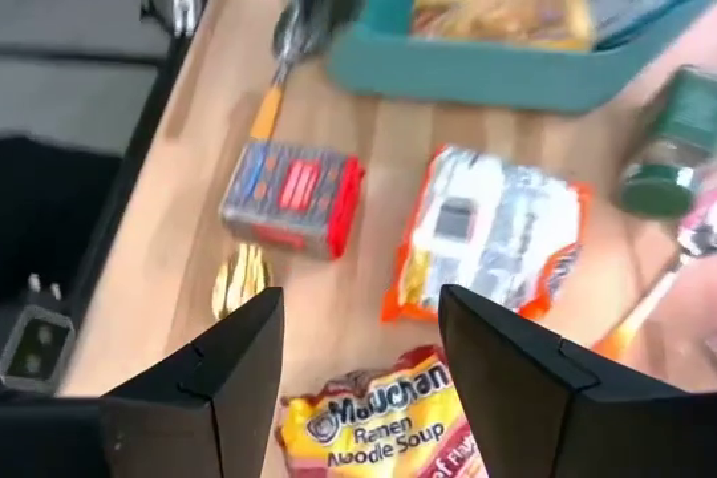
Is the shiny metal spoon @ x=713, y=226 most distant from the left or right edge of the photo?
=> left
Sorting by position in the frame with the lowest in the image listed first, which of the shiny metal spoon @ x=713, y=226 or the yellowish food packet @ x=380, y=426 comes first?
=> the yellowish food packet
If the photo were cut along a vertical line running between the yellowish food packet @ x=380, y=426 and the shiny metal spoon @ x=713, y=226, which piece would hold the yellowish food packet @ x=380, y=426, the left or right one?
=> left
